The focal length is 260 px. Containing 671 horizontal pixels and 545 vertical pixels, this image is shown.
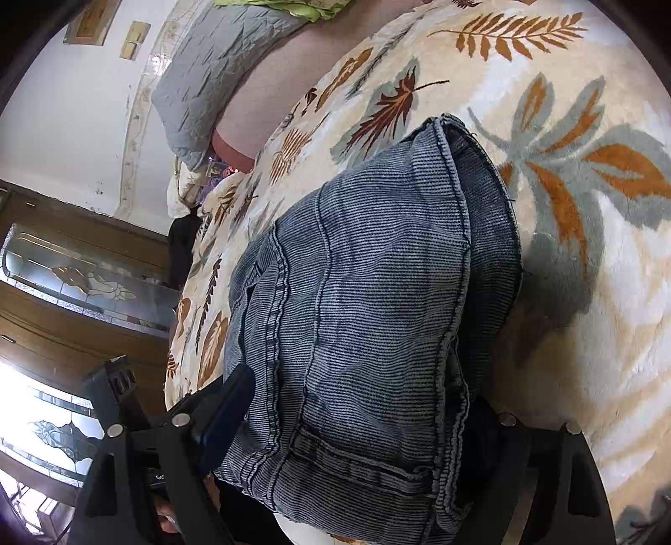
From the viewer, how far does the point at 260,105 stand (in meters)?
0.498

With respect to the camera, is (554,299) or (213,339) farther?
(213,339)

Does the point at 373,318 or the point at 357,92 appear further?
the point at 357,92

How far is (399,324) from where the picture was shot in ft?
0.311

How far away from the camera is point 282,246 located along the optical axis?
15.2 centimetres

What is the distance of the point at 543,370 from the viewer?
7.0 centimetres

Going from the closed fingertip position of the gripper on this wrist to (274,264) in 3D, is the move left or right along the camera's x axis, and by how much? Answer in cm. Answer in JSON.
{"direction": "left", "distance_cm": 4.3}

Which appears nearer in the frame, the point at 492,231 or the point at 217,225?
the point at 492,231

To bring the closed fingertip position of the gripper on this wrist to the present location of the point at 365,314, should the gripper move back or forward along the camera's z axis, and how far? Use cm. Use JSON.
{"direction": "back", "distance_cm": 2.4}

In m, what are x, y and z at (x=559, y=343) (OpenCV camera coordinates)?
(0.080, 0.018, 0.068)

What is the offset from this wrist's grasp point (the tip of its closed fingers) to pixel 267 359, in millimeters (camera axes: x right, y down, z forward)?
(-41, -2, 5)

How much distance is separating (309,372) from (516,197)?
126 millimetres

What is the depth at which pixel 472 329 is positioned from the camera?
90 millimetres

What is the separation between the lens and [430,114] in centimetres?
15.3

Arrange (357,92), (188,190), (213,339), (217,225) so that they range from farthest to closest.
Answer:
(188,190) → (217,225) → (213,339) → (357,92)

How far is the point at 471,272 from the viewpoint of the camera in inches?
3.56

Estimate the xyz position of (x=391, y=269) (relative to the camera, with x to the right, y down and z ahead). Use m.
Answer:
(0.020, -0.011, 0.101)

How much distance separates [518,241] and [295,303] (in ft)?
0.364

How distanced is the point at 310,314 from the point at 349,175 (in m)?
0.070

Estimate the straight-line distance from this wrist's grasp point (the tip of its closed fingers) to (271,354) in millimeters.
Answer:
39

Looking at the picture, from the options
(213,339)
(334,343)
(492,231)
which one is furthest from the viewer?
(213,339)

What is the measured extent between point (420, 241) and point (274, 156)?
472 mm

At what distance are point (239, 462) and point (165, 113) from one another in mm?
955

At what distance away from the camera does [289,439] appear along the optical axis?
0.339 ft

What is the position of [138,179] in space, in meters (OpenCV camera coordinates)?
(-1.056, -0.610, 0.931)

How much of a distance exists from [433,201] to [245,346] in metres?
0.135

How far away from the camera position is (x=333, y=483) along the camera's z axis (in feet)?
0.257
